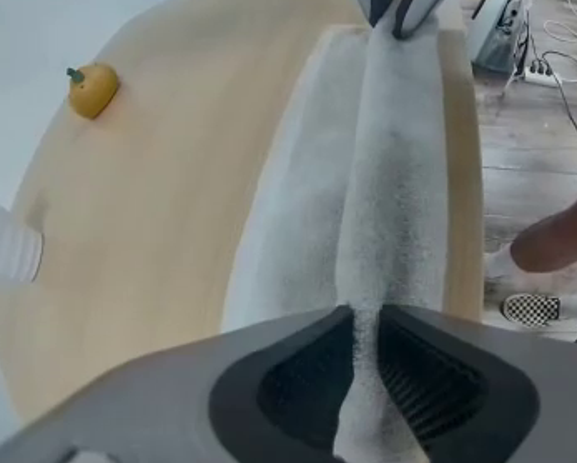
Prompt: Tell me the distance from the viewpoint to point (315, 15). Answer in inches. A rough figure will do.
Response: approx. 9 in

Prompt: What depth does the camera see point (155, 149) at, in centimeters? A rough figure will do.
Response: approx. 25 cm

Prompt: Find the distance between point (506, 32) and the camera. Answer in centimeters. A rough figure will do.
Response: approx. 52 cm

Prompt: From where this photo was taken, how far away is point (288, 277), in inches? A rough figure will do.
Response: approx. 6 in

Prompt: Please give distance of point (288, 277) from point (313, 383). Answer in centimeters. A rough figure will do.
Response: approx. 7 cm

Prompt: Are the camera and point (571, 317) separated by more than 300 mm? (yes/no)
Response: yes

